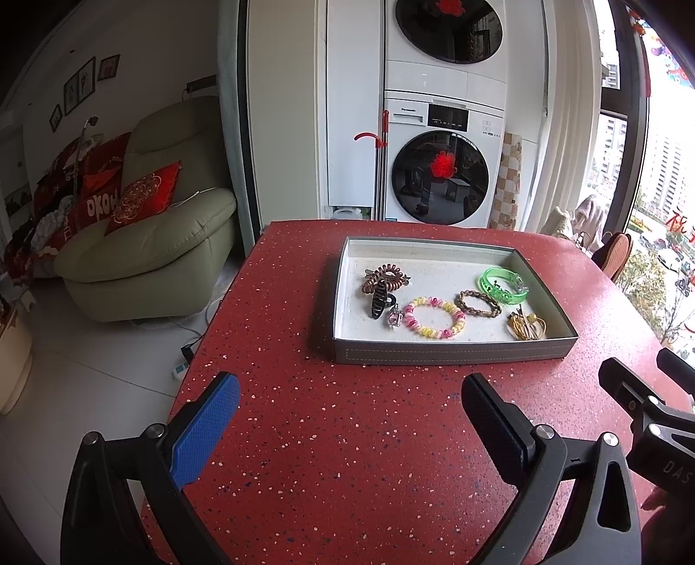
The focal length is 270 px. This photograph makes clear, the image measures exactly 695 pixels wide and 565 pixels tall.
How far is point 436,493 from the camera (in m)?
0.160

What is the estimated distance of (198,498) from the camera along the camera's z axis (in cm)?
14.7

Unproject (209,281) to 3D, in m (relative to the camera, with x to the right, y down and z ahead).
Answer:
(-0.526, -0.058, 0.903)

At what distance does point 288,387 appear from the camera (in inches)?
9.52

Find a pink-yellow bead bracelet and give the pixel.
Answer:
(435, 317)

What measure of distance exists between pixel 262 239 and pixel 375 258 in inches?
8.69

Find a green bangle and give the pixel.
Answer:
[504,285]

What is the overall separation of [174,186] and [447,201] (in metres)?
1.384

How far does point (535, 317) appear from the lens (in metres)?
0.289

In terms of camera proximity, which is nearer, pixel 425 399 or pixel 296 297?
pixel 425 399

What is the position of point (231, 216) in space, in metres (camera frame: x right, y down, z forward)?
(-0.512, -0.349, 1.039)

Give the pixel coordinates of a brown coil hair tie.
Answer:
(385,278)

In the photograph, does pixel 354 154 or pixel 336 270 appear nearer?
pixel 336 270

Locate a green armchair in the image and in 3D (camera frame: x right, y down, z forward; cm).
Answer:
(148, 244), at (-70.5, -18.6, 72.7)

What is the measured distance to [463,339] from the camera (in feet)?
0.926

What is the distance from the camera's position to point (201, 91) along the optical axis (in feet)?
4.030

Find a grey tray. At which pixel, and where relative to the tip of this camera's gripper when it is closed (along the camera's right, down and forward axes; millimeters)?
(452, 350), offset (98, 16, 110)

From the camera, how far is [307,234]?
0.495 meters

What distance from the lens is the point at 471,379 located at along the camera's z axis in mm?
93

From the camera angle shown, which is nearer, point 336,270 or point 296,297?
point 296,297

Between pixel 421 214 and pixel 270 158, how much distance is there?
78.5 cm

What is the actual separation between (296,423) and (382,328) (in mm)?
141

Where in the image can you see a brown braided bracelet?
[478,303]
